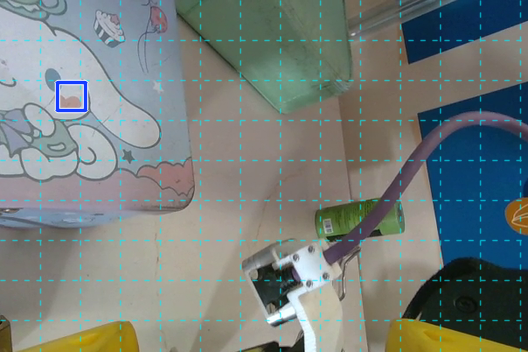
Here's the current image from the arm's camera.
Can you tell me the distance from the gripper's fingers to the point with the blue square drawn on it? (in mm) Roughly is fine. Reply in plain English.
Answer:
About 107 millimeters.
